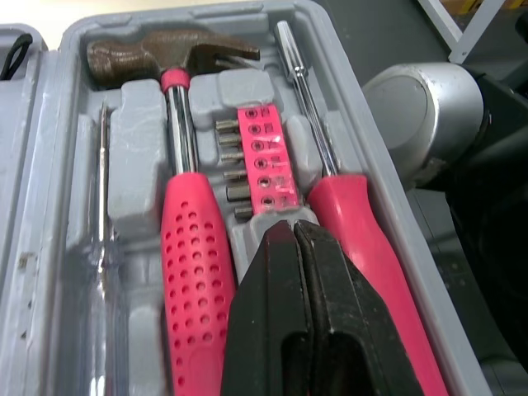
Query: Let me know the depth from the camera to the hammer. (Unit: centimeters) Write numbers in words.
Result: Ten centimetres
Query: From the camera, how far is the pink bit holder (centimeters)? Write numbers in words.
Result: Twelve centimetres
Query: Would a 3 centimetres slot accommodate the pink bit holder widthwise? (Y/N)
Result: Y
